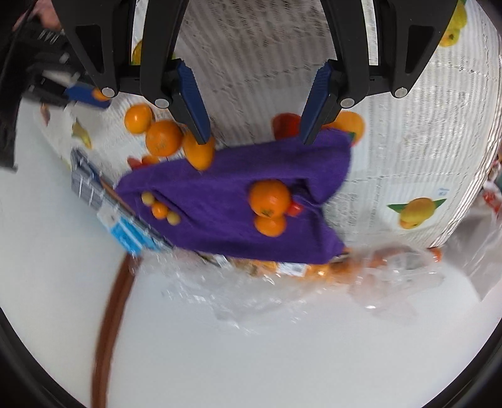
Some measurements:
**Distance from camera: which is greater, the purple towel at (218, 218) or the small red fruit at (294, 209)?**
the purple towel

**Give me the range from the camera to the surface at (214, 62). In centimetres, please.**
roughly 12.6 cm

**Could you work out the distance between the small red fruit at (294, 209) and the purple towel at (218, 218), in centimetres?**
roughly 15.0 cm

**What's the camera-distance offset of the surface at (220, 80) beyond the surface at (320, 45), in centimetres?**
roughly 4.0 cm

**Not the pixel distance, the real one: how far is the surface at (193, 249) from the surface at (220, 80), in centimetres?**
roughly 35.1 cm

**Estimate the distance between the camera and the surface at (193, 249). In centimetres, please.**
roughly 39.2 cm

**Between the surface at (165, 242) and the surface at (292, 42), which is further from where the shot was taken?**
the surface at (165, 242)

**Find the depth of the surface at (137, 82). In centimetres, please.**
roughly 6.1 cm

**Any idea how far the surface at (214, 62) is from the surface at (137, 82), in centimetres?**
roughly 8.7 cm

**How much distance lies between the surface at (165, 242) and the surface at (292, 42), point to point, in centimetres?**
roughly 43.4 cm

